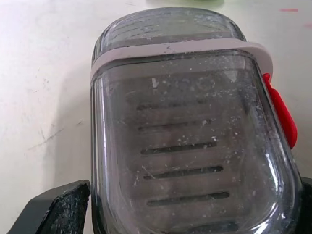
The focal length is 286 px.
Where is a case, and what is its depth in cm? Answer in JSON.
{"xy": [192, 181], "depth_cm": 8.6}
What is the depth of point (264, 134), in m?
0.09
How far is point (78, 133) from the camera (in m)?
0.14
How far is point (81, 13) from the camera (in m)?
0.20
